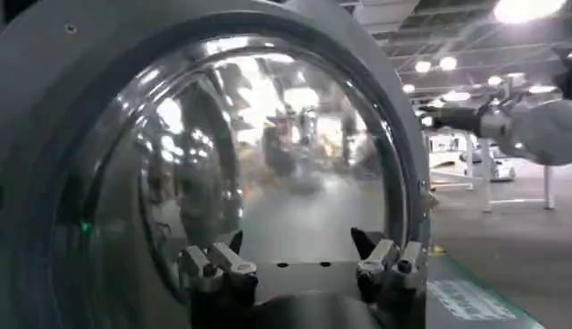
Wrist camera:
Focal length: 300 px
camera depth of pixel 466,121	64.1 centimetres
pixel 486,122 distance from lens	60.4 centimetres
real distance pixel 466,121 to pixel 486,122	4.3 centimetres
